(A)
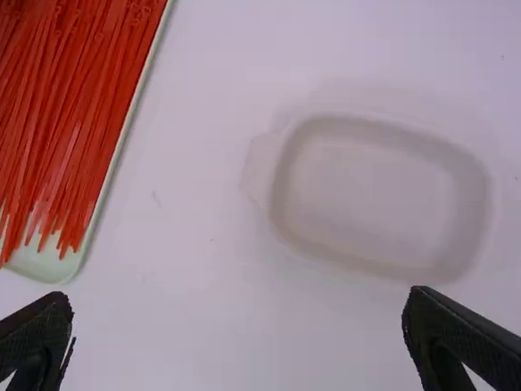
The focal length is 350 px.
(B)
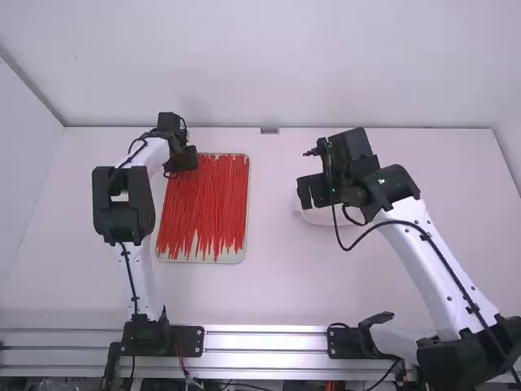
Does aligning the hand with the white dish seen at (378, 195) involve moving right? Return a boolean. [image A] True
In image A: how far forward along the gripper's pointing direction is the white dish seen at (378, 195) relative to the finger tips Around 228 millimeters
